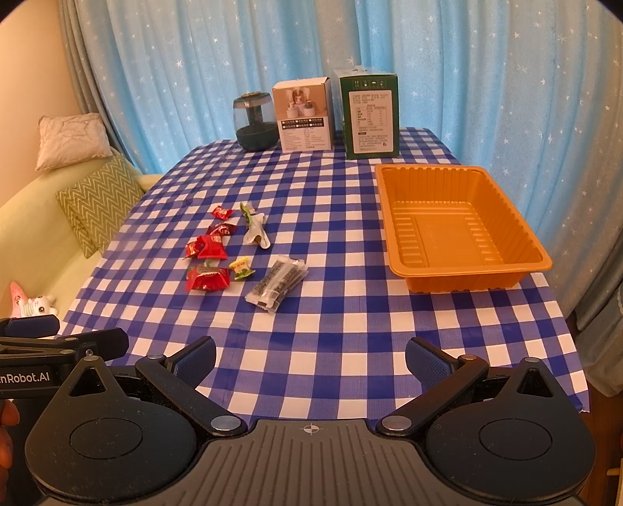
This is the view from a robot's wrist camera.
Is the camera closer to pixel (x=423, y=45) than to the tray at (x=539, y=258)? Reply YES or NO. NO
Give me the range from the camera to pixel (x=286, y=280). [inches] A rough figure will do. I'd estimate 15 inches.
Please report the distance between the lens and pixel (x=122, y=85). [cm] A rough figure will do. I'd say 103 centimeters.
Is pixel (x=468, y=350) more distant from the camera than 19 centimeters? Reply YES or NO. YES
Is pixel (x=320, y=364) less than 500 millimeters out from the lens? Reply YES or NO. YES
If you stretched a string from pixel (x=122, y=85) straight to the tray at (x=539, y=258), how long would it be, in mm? Estimated: 1717 millimeters.
